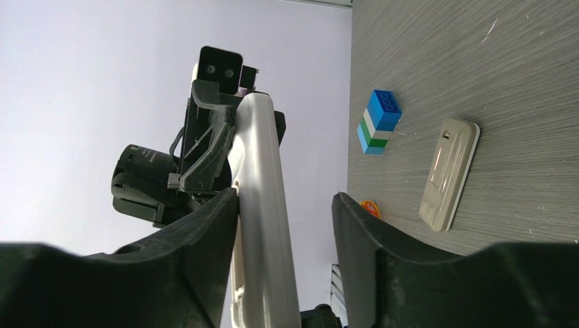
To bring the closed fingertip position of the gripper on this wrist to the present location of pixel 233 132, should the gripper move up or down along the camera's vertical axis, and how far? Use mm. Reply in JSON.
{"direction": "up", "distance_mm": 35}

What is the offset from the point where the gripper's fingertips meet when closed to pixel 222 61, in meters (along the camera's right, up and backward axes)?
(-0.064, 0.117, -0.136)

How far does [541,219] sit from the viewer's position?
240mm

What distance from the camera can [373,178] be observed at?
1.859 ft

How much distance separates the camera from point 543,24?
248 mm

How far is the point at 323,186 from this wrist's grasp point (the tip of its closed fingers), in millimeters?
644

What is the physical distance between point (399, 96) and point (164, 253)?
482 mm

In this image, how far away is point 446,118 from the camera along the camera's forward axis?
0.34 meters

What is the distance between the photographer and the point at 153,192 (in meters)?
0.29

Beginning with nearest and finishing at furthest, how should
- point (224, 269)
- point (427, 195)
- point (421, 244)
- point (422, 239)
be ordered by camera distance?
point (421, 244) < point (224, 269) < point (427, 195) < point (422, 239)

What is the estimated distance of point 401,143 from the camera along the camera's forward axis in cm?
46.9

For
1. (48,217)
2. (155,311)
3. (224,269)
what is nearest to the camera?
(155,311)

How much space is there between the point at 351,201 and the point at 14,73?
2.966ft

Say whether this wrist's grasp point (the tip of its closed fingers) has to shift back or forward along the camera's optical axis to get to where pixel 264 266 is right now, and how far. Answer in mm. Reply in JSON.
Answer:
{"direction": "back", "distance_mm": 28}

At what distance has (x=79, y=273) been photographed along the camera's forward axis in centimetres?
4.3

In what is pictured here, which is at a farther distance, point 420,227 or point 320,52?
point 320,52

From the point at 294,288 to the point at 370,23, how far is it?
63.8 cm

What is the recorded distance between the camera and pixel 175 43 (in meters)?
0.74

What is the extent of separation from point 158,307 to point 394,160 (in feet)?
1.55

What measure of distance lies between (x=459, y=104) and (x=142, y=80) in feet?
2.29

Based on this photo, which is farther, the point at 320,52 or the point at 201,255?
the point at 320,52

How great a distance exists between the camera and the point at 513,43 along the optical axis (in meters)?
0.28

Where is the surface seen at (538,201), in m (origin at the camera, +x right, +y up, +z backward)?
(0.206, -0.030, -0.243)

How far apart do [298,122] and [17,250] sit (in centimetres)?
76.2

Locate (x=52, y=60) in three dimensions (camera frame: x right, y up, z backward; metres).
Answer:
(-0.571, 0.250, -0.698)

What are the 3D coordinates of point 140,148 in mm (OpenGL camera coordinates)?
(-153, 17, -298)
